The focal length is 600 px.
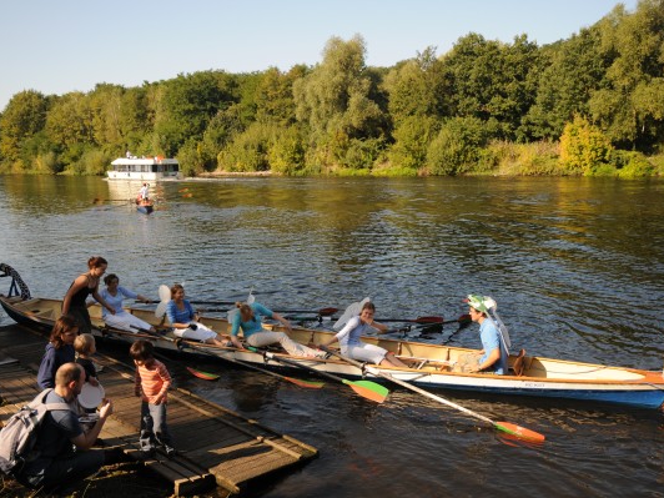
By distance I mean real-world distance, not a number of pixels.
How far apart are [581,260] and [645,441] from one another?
1651cm

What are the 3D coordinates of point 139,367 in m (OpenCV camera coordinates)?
(-2.90, 1.78, 8.95)

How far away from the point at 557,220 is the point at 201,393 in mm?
29929

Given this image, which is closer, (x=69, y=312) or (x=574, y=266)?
(x=69, y=312)

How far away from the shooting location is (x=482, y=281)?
2323 centimetres

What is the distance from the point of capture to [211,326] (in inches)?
656

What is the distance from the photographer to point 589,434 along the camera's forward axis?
1120cm

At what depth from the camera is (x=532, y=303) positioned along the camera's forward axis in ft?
66.2

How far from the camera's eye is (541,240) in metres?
31.2

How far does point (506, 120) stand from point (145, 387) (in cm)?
7561

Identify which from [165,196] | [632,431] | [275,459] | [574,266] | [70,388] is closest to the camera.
[70,388]

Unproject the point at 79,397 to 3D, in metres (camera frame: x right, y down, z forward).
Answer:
(-3.50, 2.06, 8.24)

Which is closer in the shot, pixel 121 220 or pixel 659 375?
pixel 659 375

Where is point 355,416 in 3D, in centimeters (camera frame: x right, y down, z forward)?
(47, 340, 1210)

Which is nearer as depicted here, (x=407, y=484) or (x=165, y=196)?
(x=407, y=484)

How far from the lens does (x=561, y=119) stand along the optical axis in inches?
2778

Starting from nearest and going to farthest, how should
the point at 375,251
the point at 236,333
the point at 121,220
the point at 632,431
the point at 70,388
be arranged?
the point at 70,388 < the point at 632,431 < the point at 236,333 < the point at 375,251 < the point at 121,220

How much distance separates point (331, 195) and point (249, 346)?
44002 millimetres

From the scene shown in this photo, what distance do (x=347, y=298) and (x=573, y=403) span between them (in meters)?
10.2

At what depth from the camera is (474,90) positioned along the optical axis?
259 ft

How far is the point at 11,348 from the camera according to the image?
14390 millimetres

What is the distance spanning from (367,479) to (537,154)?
69046mm

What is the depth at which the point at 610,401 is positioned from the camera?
39.6 ft
